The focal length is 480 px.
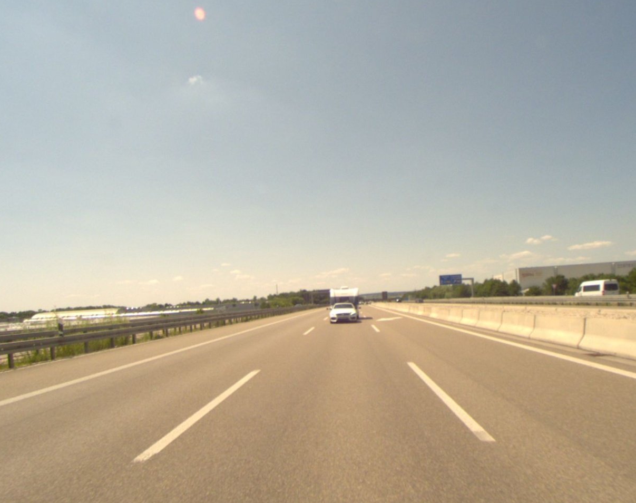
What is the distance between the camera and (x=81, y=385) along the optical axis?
10494mm

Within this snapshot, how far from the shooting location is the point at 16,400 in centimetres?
903

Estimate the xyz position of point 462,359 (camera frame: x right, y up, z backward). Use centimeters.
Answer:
(378, -280, -1202)

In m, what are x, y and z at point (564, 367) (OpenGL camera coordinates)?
(5.36, -2.51, -9.86)

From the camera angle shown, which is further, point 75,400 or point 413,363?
point 413,363

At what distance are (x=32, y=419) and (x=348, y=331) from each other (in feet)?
57.5

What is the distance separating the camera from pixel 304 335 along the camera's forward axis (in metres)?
22.6

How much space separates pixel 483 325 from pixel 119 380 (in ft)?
53.6

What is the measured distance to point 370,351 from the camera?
47.4ft

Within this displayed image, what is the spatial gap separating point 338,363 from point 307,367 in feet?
3.34

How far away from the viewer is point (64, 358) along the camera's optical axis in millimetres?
16884

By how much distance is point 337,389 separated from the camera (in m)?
8.74

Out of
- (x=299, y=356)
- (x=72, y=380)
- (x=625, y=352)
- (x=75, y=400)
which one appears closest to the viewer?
(x=75, y=400)

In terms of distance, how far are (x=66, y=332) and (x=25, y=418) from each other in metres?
10.1

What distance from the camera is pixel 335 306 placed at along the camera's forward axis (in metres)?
37.3

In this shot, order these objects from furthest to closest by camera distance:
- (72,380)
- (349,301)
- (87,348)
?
1. (349,301)
2. (87,348)
3. (72,380)

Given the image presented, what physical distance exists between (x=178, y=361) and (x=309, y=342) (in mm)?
5798

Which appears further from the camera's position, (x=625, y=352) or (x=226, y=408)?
(x=625, y=352)

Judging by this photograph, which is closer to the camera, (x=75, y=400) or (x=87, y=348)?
(x=75, y=400)

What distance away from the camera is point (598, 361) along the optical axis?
10600 millimetres

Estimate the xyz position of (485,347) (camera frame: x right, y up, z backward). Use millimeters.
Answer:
(5262, -2992, -14448)

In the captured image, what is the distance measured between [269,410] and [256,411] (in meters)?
0.21

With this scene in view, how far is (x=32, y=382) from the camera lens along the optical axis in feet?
37.1
